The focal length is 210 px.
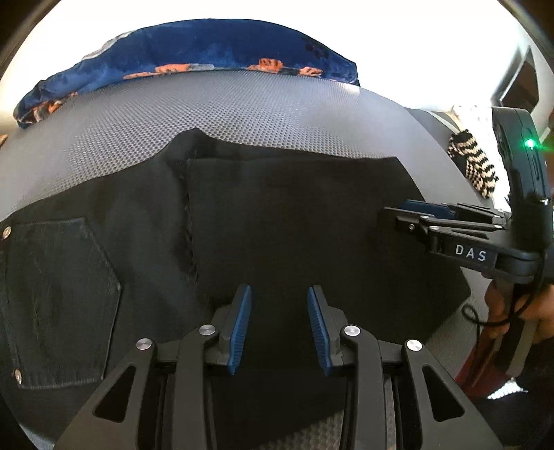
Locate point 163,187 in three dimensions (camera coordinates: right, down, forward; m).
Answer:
(-0.090, -0.038, 0.152)

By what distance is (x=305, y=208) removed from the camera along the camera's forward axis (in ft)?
0.579

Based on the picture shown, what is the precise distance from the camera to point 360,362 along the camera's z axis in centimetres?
5.8

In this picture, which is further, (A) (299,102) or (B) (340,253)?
(A) (299,102)

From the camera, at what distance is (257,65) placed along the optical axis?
0.318 m

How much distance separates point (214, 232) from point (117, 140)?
0.587 feet

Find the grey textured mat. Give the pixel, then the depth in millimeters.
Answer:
[225, 114], 234 millimeters

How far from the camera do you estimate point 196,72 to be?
291 mm

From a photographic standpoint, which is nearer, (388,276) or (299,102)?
(388,276)

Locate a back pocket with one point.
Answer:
[59,294]

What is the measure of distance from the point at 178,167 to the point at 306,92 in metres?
0.293

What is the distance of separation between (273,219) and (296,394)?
126 millimetres

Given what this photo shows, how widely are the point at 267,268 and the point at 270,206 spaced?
2.04 inches

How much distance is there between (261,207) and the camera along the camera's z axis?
16.6cm

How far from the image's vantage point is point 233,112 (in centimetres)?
23.9

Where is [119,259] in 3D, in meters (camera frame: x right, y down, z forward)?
(-0.107, 0.017, 0.117)

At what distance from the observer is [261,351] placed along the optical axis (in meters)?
0.115

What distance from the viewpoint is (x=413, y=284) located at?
163 millimetres

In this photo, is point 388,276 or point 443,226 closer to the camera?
point 443,226
